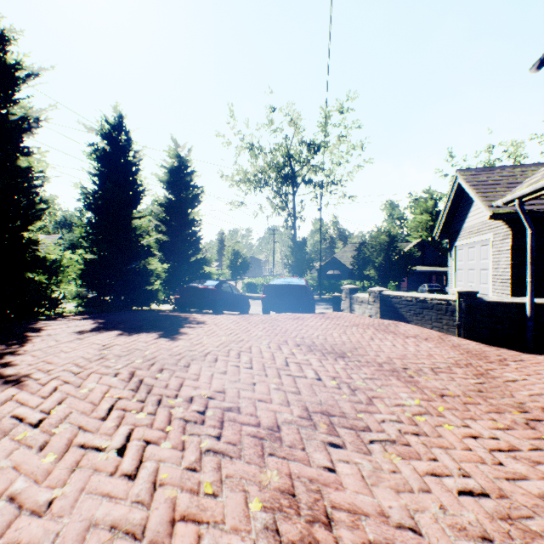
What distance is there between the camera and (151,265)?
599 inches

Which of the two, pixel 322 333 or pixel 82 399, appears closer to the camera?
pixel 82 399

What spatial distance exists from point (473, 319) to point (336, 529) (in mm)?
6367

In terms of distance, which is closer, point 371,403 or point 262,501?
point 262,501

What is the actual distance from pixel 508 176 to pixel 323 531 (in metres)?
12.9

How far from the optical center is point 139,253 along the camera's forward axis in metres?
14.1

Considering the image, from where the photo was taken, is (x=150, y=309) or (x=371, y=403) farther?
(x=150, y=309)

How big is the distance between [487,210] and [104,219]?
52.7ft

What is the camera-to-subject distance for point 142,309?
559 inches

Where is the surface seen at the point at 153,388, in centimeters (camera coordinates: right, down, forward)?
(-149, 147, 342)

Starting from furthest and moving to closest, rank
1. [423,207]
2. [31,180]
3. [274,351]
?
[423,207] > [31,180] > [274,351]

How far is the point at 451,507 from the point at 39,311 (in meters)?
11.8

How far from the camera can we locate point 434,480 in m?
2.12

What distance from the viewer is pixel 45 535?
1607 mm

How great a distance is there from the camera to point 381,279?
20609 mm

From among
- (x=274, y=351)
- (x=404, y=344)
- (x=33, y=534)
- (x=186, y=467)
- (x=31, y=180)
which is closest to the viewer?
(x=33, y=534)

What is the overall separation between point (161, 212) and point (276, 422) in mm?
18737

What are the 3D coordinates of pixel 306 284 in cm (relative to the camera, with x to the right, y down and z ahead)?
(133, 48, 1052)

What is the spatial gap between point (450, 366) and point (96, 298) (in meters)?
14.6

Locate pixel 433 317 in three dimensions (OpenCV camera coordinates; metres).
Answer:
(4.11, 1.16, 6.94)

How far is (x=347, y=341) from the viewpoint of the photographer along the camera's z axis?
223 inches

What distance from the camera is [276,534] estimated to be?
1668 mm

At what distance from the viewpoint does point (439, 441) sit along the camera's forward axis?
2604 mm
